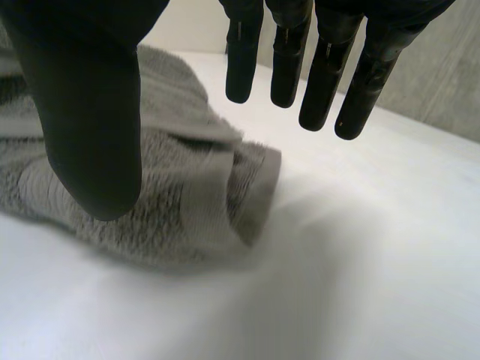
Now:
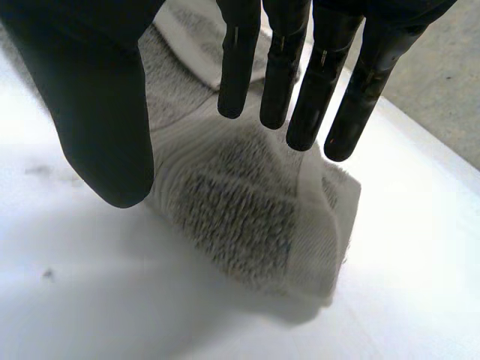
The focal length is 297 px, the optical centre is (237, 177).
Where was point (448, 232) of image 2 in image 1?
[375, 168]
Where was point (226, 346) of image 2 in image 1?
[158, 321]
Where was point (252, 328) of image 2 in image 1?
[183, 299]
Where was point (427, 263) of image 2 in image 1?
[358, 198]
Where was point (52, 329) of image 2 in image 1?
out of view
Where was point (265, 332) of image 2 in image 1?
[198, 298]
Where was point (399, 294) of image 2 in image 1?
[333, 230]
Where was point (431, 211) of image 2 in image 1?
[357, 156]
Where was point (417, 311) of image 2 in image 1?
[352, 238]
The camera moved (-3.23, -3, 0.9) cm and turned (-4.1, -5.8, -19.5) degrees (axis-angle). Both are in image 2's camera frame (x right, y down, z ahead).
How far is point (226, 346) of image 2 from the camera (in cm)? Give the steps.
In image 1: (158, 321)
Lens distortion: small
Without the rotation = (158, 321) rotated by (4.1, 5.8, 19.5) degrees = (153, 265)
Shift in y = 265 - 346 = -81 px
Pixels from centre = 265 - 177 = 88 px
Depth = (focal length × move down - pixels from centre × move ahead) / shift = (297 × (-3) - 88 × 0.9) / (-81) = (-891 - 79.2) / (-81) = -970.2 / (-81) = 12.0 cm
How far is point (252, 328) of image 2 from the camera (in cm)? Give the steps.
In image 1: (183, 299)
Lens distortion: small
Without the rotation = (183, 299) rotated by (4.1, 5.8, 19.5) degrees = (182, 254)
Shift in y = 254 - 328 = -74 px
Pixels from centre = 254 - 177 = 77 px
Depth = (focal length × move down - pixels from centre × move ahead) / shift = (297 × (-3) - 77 × 0.9) / (-74) = (-891 - 69.3) / (-74) = -960.3 / (-74) = 13.0 cm
